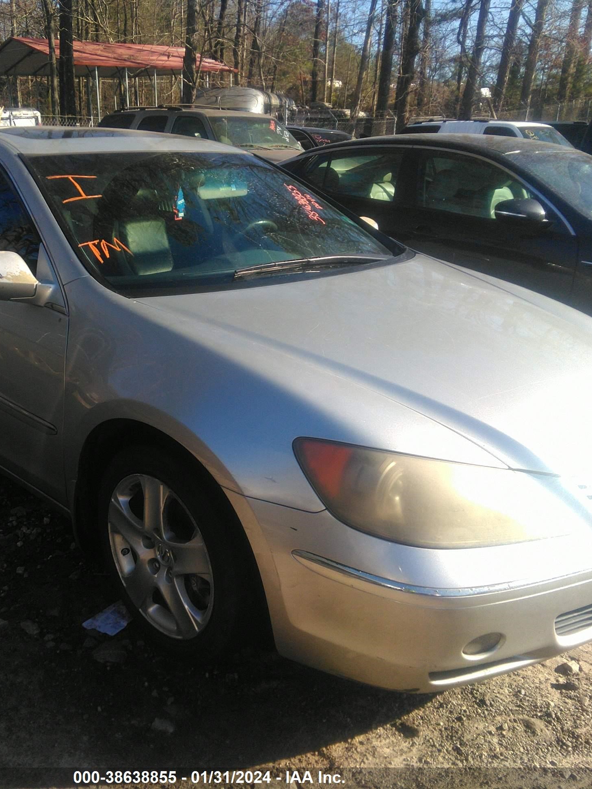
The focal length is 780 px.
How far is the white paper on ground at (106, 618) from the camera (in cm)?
275.8
